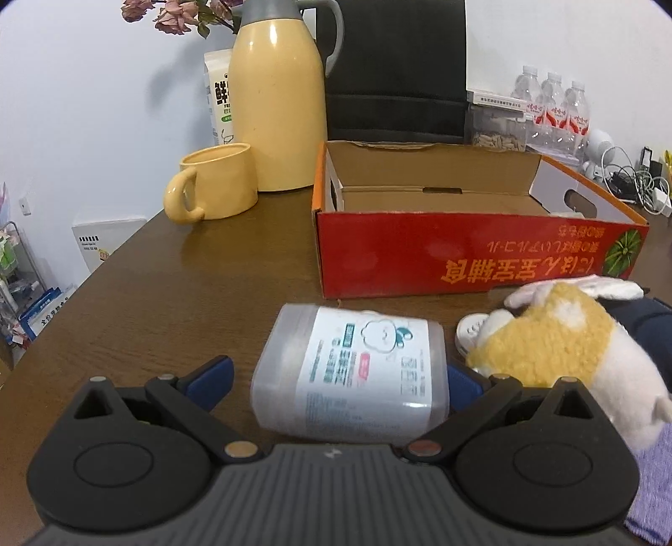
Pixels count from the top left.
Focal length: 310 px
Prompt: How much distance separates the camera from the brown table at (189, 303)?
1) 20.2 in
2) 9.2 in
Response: 2)

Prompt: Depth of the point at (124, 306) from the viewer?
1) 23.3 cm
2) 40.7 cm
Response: 1)

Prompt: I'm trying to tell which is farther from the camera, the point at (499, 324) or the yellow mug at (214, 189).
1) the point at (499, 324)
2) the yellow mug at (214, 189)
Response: 2)

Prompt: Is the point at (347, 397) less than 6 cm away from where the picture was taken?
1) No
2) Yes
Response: 1)

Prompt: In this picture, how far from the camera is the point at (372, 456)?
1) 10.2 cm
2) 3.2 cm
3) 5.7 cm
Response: 3)

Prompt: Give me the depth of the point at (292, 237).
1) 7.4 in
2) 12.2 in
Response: 2)

